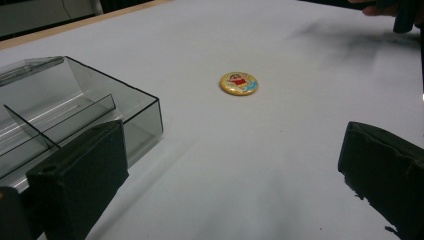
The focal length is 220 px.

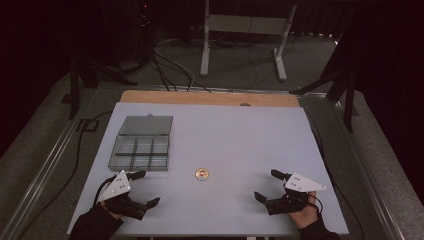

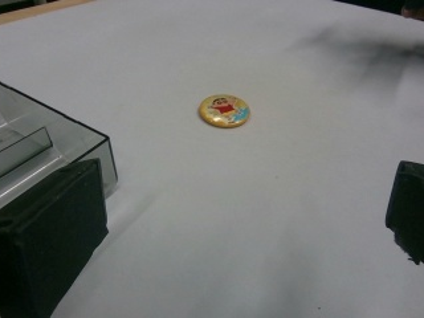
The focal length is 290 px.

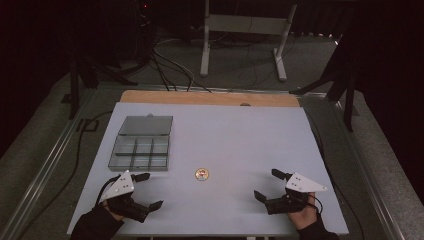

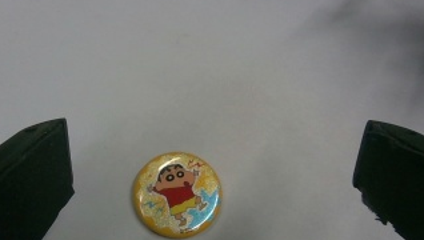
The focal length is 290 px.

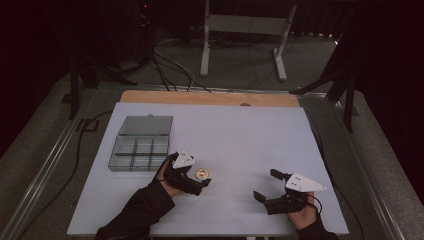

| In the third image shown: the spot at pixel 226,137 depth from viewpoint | 23.2 cm |
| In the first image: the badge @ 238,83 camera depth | 25.0 cm |
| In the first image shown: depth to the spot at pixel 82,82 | 21.4 cm |
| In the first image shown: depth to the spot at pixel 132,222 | 13.8 cm |
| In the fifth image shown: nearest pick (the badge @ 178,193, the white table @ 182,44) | the badge |
